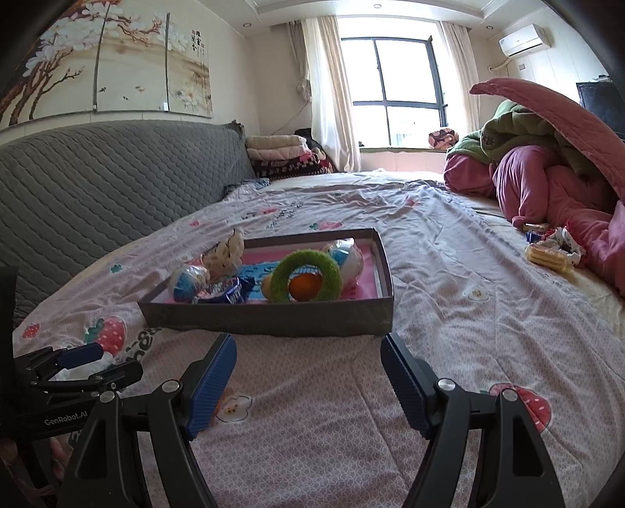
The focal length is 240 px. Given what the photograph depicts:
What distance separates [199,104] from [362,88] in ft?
8.155

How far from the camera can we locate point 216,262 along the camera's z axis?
34.0 centimetres

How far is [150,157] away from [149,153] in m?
0.023

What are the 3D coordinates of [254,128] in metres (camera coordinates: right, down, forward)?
(-0.667, -1.739, 2.455)

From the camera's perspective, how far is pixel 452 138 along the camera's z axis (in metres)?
2.249

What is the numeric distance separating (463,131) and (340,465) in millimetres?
3258

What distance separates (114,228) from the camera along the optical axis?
2.155ft

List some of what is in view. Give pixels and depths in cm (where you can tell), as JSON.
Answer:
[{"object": "box", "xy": [270, 315], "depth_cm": 21.2}, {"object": "grey quilted headboard", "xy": [98, 184]}]

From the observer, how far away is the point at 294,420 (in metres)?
0.141

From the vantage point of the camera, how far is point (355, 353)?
187 millimetres

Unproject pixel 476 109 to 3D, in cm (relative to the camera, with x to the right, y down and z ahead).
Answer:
(199.8, -197.1, 184.4)

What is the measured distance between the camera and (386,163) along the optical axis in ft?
8.586

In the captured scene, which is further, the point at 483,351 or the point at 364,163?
the point at 364,163

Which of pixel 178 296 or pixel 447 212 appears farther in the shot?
pixel 447 212

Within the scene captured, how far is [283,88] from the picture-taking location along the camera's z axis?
7.473 ft

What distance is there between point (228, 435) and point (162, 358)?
12.3cm

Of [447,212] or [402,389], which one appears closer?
[402,389]

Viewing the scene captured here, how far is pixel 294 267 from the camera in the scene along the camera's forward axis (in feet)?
0.837
